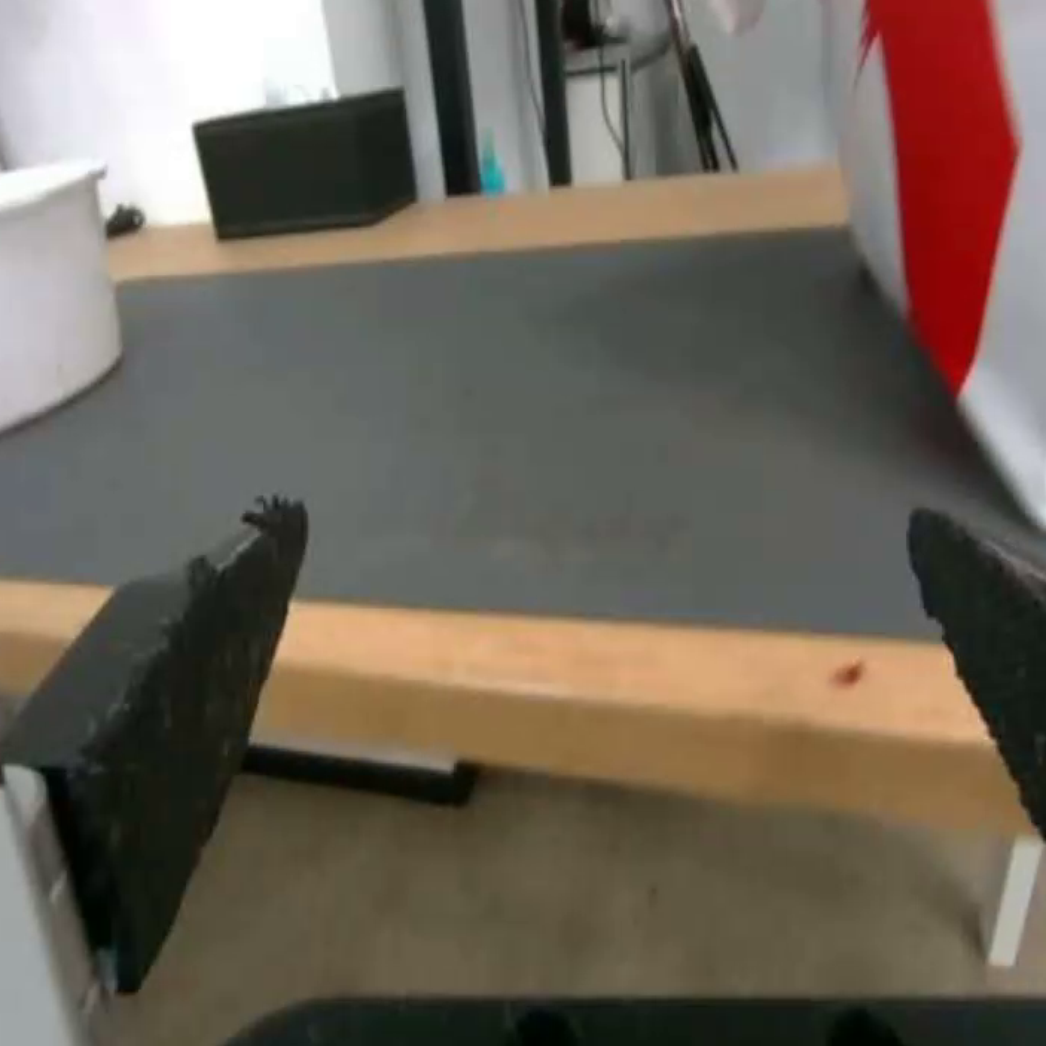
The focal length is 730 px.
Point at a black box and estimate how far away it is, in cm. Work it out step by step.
Position in the image: (304, 165)
Edge pixels: (206, 184), (409, 152)
Size in the image = √((409 - 206)² + (184 - 152)²) = 206 px
Actual size ≈ 22.2 cm
Distance from the camera = focal length × actual size / size in the image = 730 × 22.2 / 206 = 78.7 cm
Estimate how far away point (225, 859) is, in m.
1.250
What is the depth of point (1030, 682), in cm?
9.4
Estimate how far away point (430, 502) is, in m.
0.311
